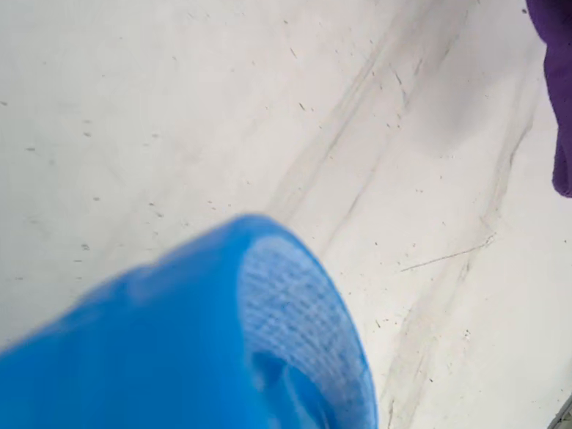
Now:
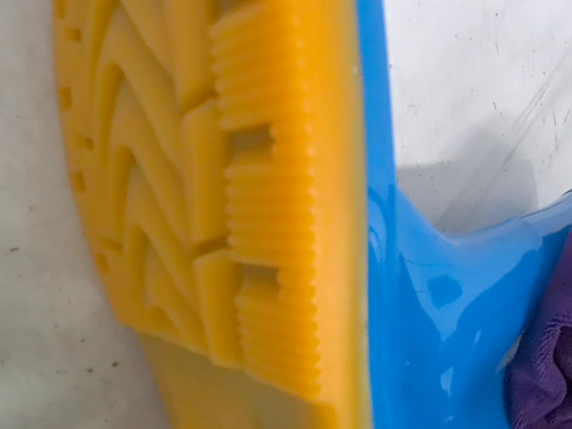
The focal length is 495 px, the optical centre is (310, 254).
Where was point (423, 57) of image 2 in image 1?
[191, 100]
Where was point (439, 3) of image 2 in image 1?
[201, 44]
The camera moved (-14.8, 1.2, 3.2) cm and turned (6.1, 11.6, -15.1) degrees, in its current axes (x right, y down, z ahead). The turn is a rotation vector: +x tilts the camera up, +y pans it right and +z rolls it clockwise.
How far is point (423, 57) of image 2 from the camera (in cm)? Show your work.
Match in image 1: (191, 100)
Lens distortion: small, but non-square pixels can throw off triangulation
Depth ≈ 22.3 cm
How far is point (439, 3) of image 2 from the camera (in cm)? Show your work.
Match in image 1: (201, 44)
Lens distortion: small, but non-square pixels can throw off triangulation
Depth ≈ 23.3 cm
